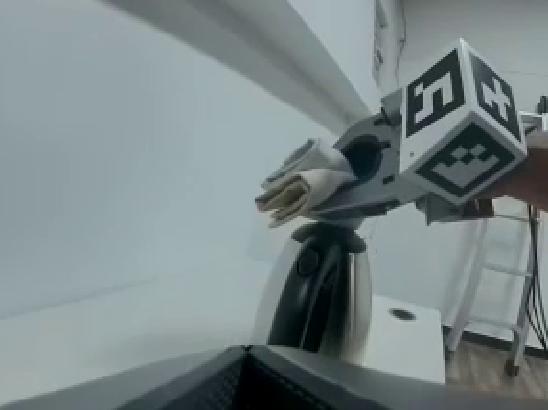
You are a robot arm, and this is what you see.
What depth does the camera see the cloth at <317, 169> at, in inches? 10.0 in.
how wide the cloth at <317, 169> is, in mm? 49 mm.
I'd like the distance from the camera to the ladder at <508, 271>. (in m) 1.653 m.
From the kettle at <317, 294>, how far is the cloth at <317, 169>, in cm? 11.3 cm.
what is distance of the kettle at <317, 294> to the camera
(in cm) 25.4 cm.
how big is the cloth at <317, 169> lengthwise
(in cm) 9.4 cm.
